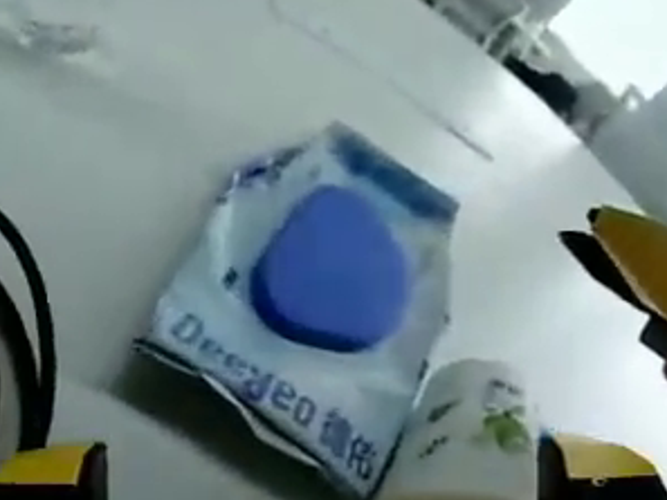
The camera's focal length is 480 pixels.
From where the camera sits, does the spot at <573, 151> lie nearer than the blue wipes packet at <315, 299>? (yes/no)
no
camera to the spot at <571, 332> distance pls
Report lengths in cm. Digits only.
39.4
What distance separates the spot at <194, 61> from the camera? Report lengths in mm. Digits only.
285
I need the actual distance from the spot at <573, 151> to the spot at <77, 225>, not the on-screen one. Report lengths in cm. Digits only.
104.1
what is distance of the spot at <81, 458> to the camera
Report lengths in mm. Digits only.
88
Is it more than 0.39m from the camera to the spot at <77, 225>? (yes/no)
no
